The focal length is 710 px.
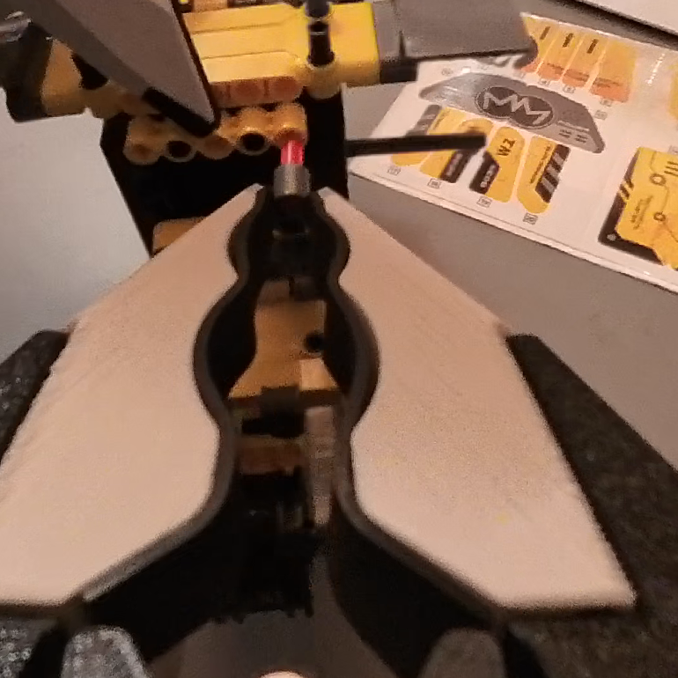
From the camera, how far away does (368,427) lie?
0.083m

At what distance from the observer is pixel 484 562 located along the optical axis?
0.071 metres

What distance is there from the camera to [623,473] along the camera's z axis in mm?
80

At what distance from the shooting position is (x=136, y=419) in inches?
3.23

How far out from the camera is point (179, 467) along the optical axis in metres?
0.077
